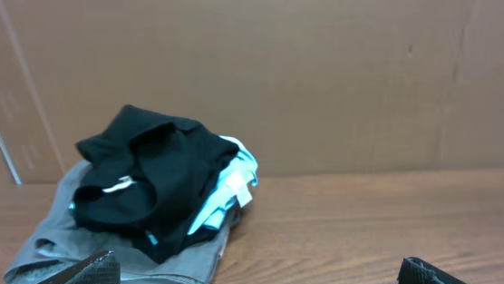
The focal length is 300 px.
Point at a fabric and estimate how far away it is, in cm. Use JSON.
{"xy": [62, 243], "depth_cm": 33.3}
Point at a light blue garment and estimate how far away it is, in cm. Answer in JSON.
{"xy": [237, 176], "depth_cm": 42.9}
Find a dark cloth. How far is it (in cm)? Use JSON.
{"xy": [156, 148], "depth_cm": 37.3}
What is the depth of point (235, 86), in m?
0.559
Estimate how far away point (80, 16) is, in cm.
49.5
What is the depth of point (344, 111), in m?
0.589
